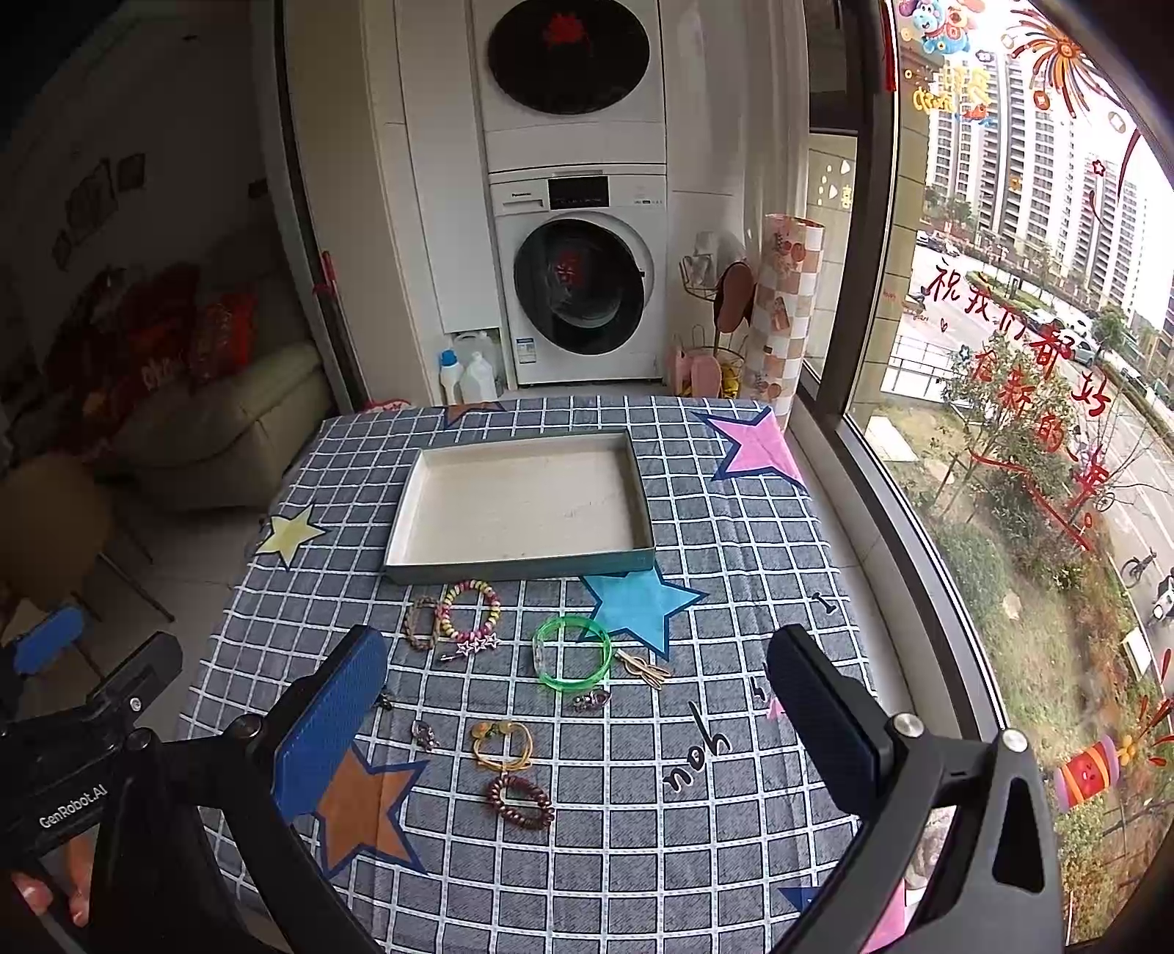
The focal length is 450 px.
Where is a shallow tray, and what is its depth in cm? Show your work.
Pixel: (519, 508)
Edges: (394, 521), (645, 497)
Size in the image = √((645 − 394)² + (521 − 497)²) = 252 px
Actual size ≈ 30.5 cm
Distance = focal length × actual size / size in the image = 450 × 30.5 / 252 = 54.5 cm
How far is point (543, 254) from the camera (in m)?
1.35
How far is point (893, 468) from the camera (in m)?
1.08
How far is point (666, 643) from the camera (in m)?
0.41
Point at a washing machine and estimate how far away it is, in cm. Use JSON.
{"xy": [580, 240], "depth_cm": 126.3}
